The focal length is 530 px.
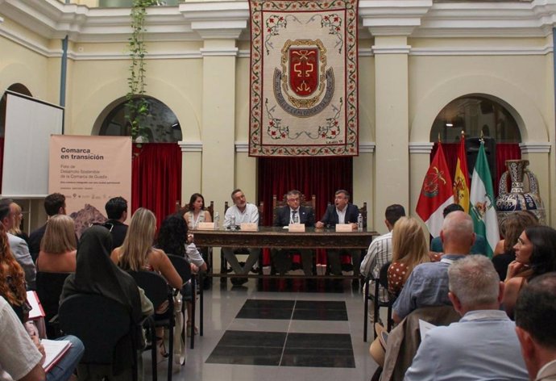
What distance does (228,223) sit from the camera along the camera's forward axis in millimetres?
7145

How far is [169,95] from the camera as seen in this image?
8.38m

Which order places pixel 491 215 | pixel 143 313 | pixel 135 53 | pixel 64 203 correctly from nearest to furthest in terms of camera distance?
pixel 143 313 < pixel 64 203 < pixel 491 215 < pixel 135 53

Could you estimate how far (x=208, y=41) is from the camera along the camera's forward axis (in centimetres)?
822

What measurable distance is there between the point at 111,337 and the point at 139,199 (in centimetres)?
608

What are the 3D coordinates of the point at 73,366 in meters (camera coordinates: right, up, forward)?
(-0.93, -0.80, 2.42)

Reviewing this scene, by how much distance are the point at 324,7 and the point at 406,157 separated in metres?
2.52

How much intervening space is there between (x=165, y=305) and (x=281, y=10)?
5651 millimetres

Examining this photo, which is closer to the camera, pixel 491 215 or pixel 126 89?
pixel 491 215

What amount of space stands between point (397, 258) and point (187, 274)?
4.99 feet

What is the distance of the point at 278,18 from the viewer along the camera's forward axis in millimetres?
7867

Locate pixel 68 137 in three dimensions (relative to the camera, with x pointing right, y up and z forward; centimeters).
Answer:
(-299, 75, 755)

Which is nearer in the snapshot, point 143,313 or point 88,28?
point 143,313

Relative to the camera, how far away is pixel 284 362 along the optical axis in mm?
3932

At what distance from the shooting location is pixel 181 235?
13.0 ft

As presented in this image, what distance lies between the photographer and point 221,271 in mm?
7316

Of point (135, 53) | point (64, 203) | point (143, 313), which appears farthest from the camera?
point (135, 53)

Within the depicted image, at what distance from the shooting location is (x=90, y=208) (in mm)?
7559

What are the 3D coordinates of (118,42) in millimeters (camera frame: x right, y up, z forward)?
(-2559, 2377, 8523)

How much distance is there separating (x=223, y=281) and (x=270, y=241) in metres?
1.26

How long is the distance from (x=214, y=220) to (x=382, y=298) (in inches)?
127

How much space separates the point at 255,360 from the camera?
3.97 m

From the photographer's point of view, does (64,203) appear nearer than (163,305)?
No
